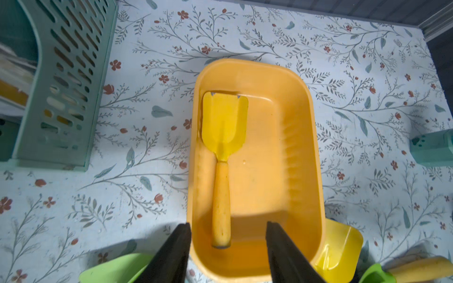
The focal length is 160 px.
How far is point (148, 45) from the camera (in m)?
0.262
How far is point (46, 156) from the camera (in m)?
0.150
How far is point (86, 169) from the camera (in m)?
0.206
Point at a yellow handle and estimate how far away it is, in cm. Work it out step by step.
Pixel: (220, 201)
Opposite edges: (212, 204), (230, 204)
Apparent size = 230 - 212 = 18 px
Real size ≈ 2.3 cm
Distance = focal length * real size / apparent size = 160 * 2.3 / 18 = 20.4 cm
